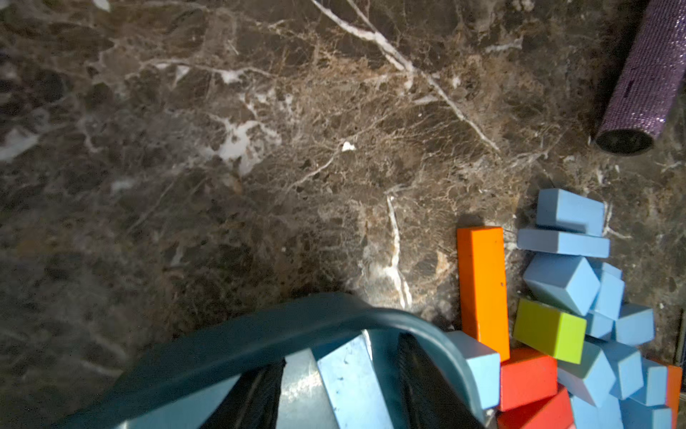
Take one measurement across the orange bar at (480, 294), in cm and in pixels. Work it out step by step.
Actual size ≈ 3.2 cm
Edge pixels: (460, 295), (506, 293)
Apparent size = √((506 − 460)² + (295 − 293)²) = 46 px
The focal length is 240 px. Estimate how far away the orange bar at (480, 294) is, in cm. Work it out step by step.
Distance from the camera = focal length × actual size ÷ apparent size = 240 × 3.2 ÷ 46 = 16.7 cm
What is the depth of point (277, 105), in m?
0.139
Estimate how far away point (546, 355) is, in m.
0.184
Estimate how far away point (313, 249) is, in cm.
14.4
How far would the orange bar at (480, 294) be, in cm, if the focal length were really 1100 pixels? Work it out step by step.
Distance from the camera = focal length × actual size ÷ apparent size = 1100 × 3.2 ÷ 46 = 76.5 cm
